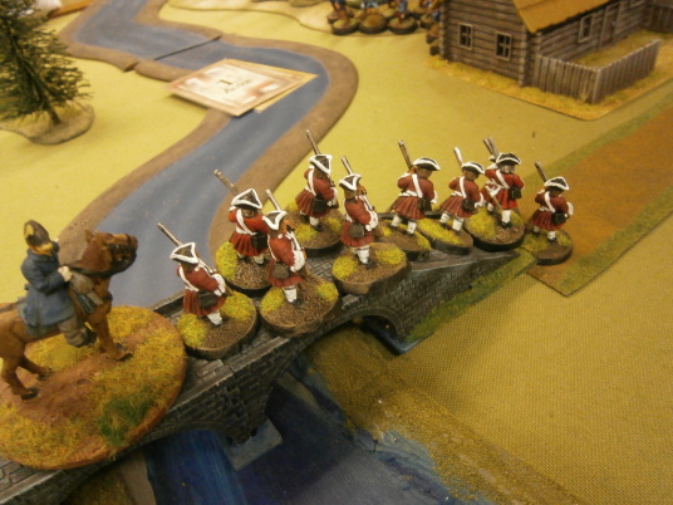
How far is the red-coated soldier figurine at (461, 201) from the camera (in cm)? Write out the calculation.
Edges: (477, 162), (446, 224)
Real size: about 2.9 cm
Size in pixels = sqrt((477 - 446)^2 + (224 - 162)^2) = 69 px
Focal length: about 510 px
Distance = focal length * real size / size in pixels = 510 * 2.9 / 69 = 21.4 cm
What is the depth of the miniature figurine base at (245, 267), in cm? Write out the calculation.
Edges: (214, 257), (269, 282)
Real size: about 2.1 cm
Size in pixels = sqrt((269 - 214)^2 + (282 - 257)^2) = 60 px
Distance = focal length * real size / size in pixels = 510 * 2.1 / 60 = 17.9 cm
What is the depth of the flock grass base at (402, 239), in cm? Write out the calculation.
Edges: (379, 222), (429, 256)
Real size: about 2.3 cm
Size in pixels = sqrt((429 - 379)^2 + (256 - 222)^2) = 60 px
Distance = focal length * real size / size in pixels = 510 * 2.3 / 60 = 19.6 cm
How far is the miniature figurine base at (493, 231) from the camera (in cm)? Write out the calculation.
Edges: (464, 228), (525, 228)
Real size: about 2.6 cm
Size in pixels = 525 - 464 = 61 px
Distance = focal length * real size / size in pixels = 510 * 2.6 / 61 = 21.7 cm
